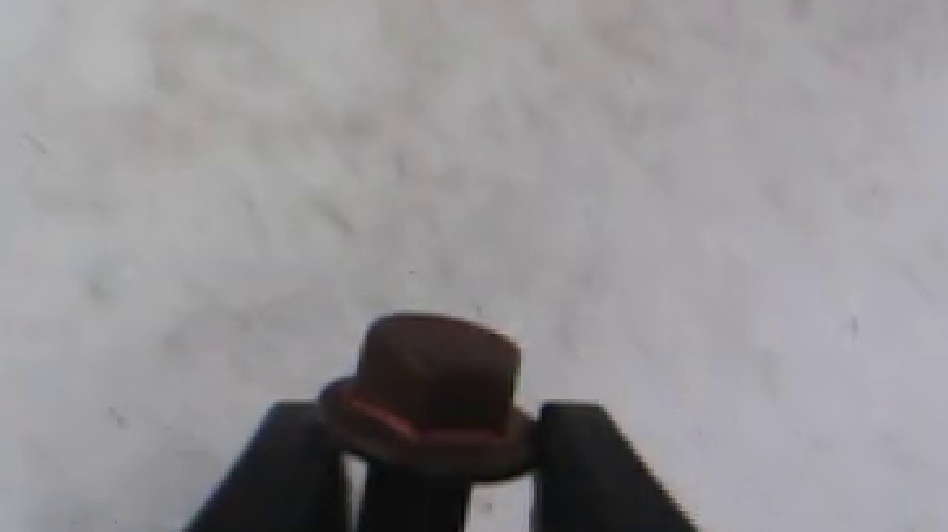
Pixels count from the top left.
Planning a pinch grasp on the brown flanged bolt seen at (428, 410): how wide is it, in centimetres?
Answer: Somewhere near 1.5 cm.
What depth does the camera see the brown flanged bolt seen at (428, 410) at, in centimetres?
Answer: The depth is 10.7 cm.
